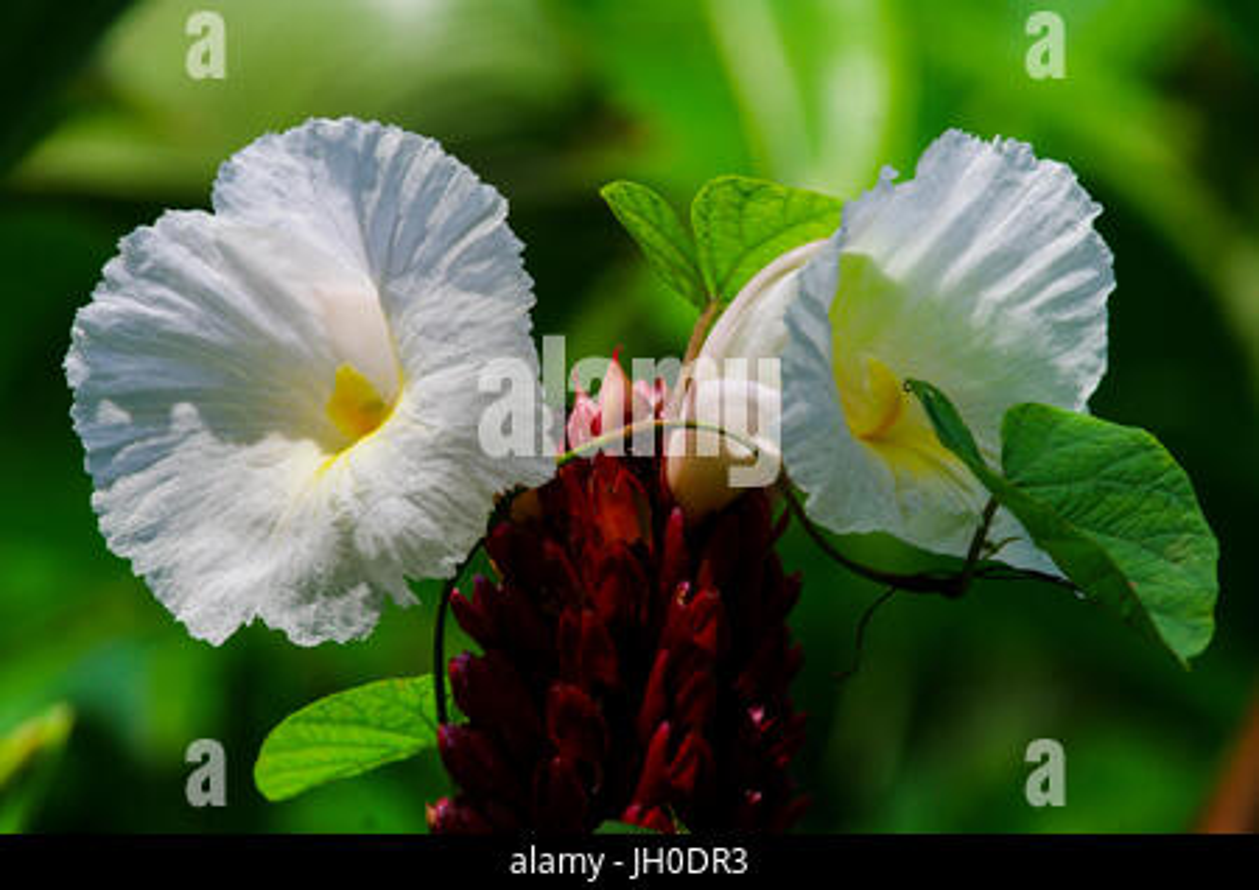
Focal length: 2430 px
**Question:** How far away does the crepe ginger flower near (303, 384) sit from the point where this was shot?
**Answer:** 44.3 centimeters

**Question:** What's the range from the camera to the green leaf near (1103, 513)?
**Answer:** 41.2 centimeters

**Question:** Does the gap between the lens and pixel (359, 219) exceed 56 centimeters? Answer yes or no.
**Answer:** no

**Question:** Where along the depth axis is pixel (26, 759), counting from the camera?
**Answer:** 53.4 centimeters

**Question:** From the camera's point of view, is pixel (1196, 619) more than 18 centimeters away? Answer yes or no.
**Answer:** yes

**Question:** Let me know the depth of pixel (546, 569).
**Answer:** 45.3 centimeters

